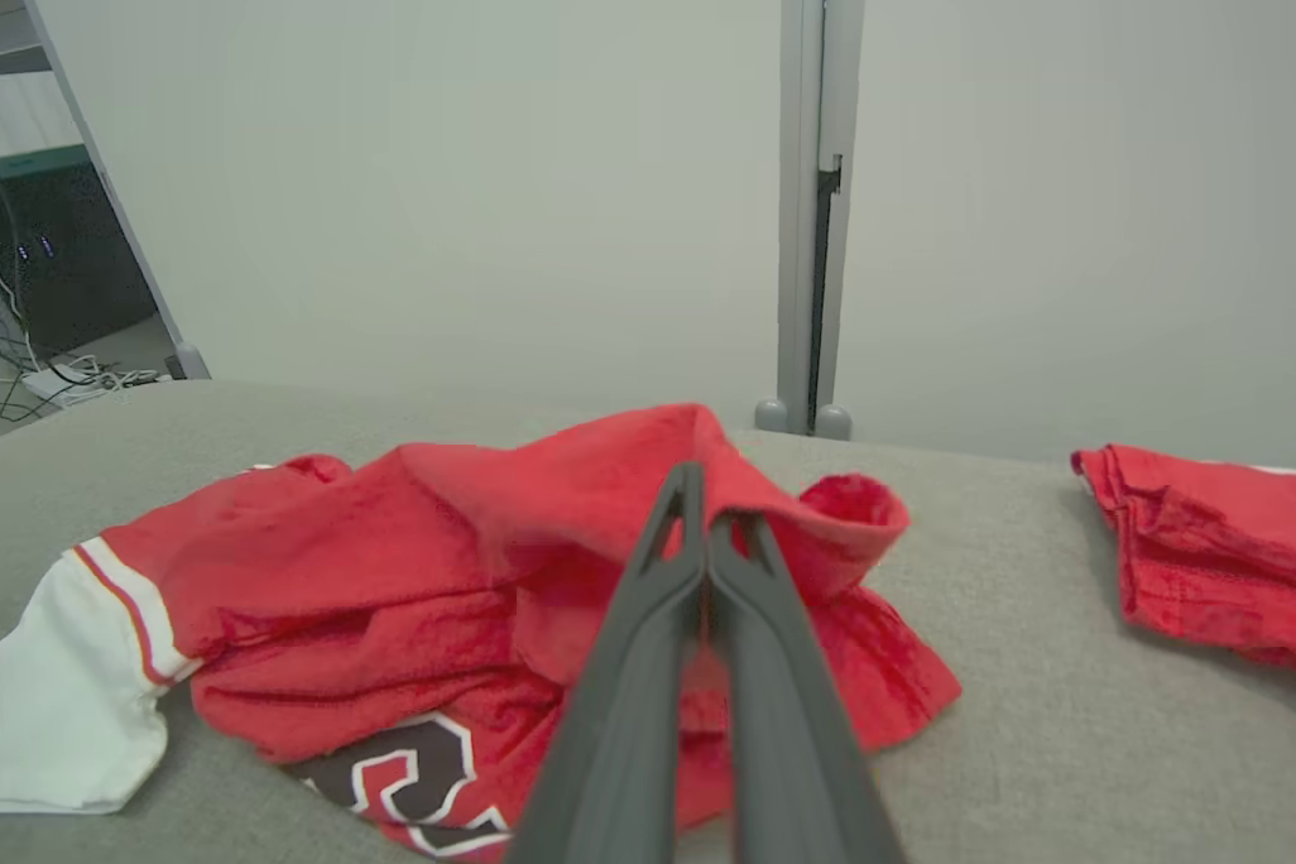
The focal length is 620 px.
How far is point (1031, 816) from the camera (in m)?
0.187
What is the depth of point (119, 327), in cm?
172.9
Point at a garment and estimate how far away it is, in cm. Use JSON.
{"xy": [368, 601], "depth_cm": 20.6}
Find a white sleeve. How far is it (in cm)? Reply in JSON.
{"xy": [37, 730], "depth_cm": 22.0}
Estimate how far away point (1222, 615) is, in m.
0.224
